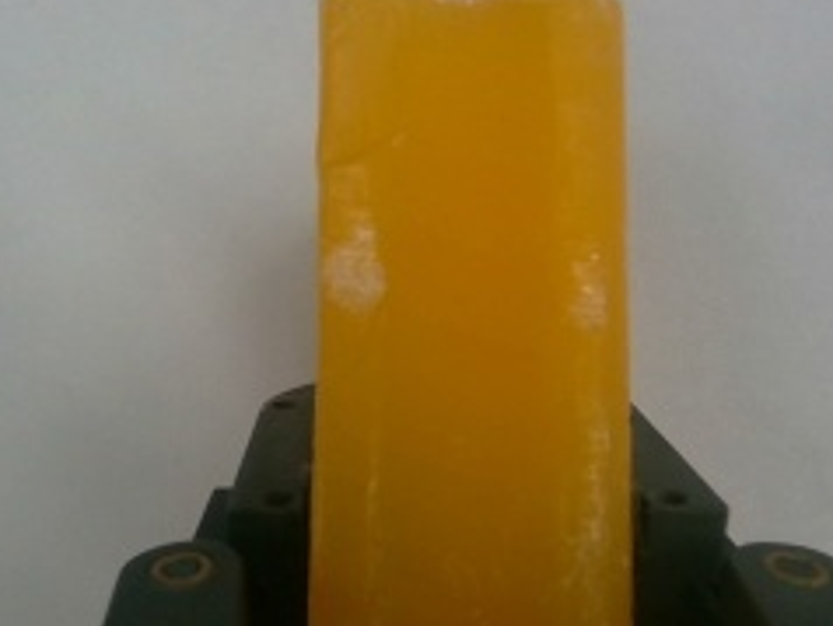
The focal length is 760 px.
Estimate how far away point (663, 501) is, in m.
0.079
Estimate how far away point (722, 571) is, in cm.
7.3
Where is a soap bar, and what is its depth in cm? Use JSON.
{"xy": [474, 400], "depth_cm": 7.2}
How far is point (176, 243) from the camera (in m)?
0.137
